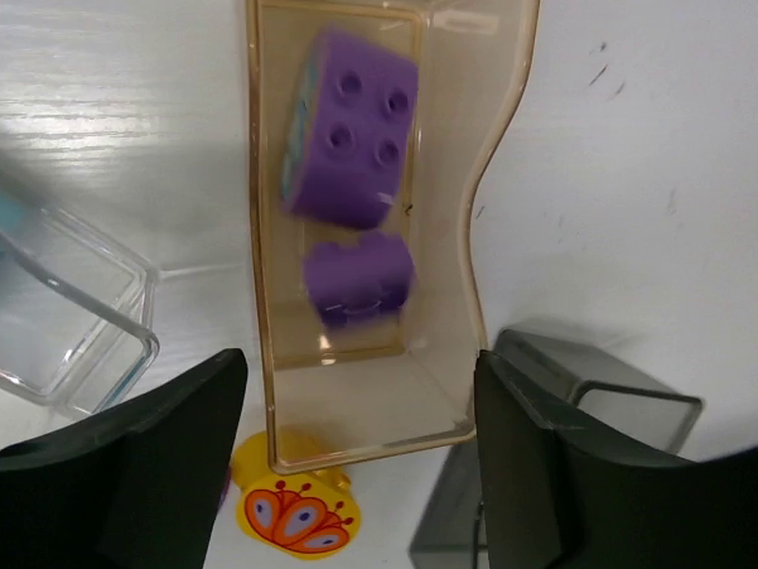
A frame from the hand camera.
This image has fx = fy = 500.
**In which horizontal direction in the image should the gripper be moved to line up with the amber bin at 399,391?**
right

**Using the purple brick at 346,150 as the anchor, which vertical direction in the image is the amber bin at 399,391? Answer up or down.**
down

